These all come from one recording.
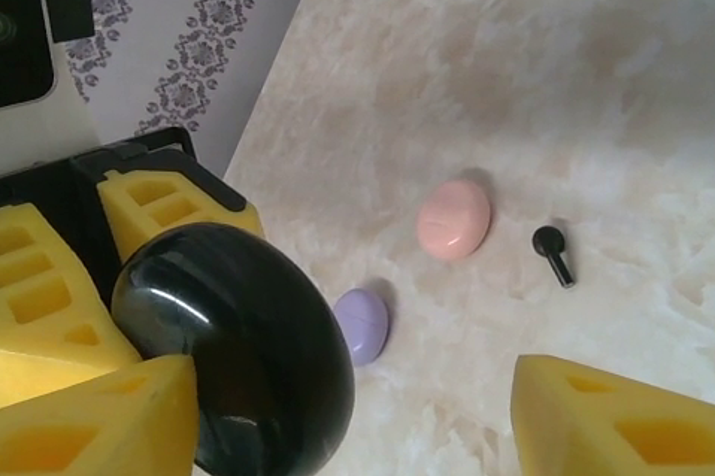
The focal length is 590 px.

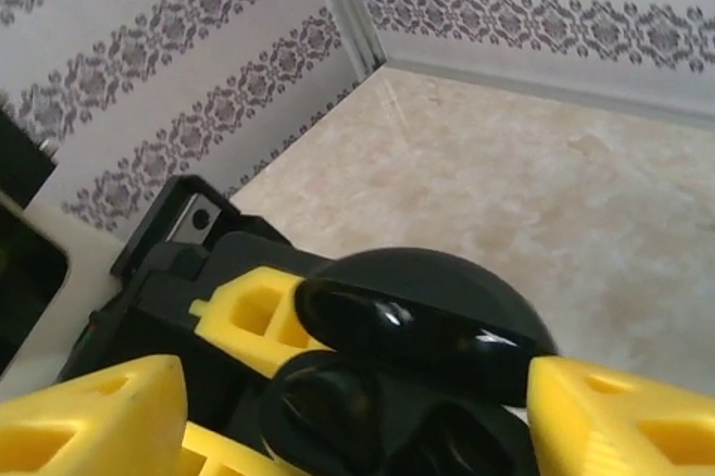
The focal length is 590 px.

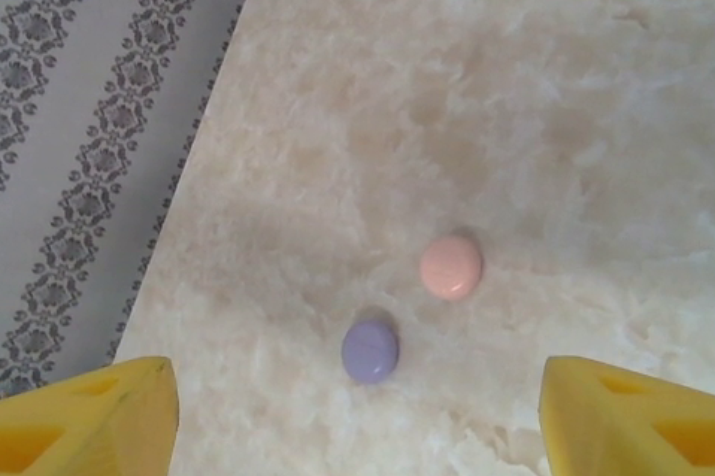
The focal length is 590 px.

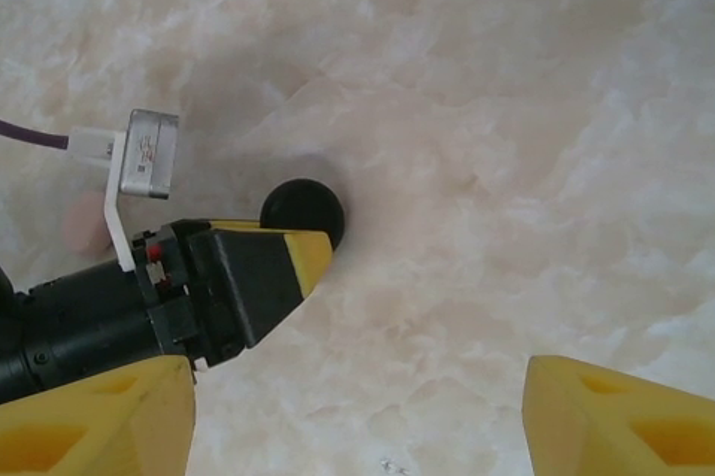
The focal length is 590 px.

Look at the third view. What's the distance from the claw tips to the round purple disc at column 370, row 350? That's about 384mm.
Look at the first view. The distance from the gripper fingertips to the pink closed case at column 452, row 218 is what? roughly 247mm
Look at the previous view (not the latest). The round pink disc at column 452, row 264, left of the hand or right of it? Pretty sure it's right.
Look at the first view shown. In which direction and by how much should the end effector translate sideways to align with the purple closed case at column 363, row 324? It's 5mm right.
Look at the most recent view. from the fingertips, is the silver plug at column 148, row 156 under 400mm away Yes.
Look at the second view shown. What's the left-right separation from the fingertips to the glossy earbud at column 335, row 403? Something like 4mm left.
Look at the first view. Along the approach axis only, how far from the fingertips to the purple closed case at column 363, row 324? 215mm along the approach axis.
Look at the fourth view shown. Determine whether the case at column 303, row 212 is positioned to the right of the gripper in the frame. No.
